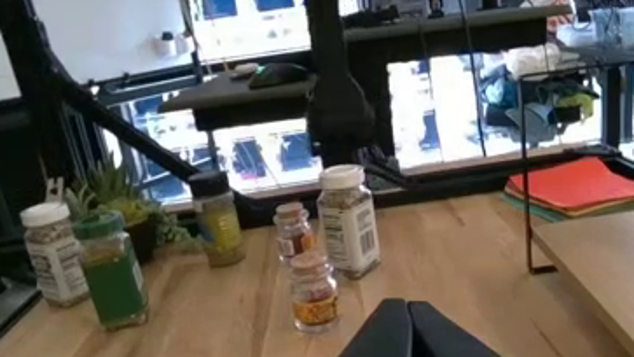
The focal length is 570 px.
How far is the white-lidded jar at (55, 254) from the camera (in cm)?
60.3
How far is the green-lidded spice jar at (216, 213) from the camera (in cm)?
66.1
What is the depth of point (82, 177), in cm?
73.3
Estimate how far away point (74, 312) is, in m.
0.596
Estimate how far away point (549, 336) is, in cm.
43.0
